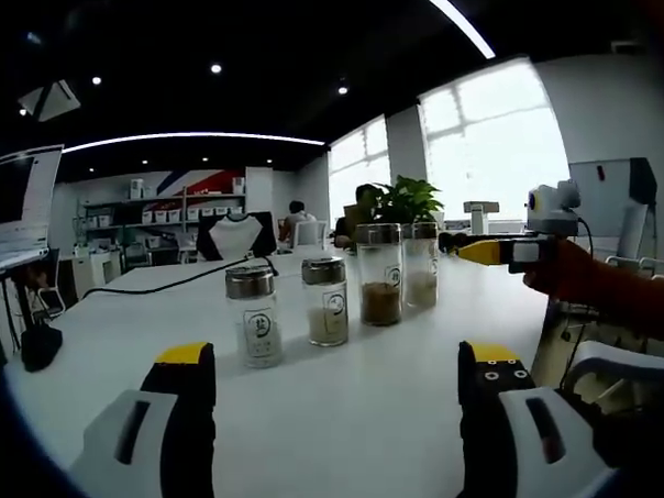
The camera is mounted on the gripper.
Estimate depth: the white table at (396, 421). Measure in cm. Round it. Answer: 11 cm
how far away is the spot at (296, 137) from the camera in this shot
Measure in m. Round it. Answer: 3.80 m
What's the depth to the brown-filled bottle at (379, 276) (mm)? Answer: 258 mm
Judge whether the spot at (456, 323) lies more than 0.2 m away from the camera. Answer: yes
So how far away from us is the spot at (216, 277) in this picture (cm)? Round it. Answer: 62 cm
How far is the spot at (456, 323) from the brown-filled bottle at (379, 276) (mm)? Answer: 116 mm
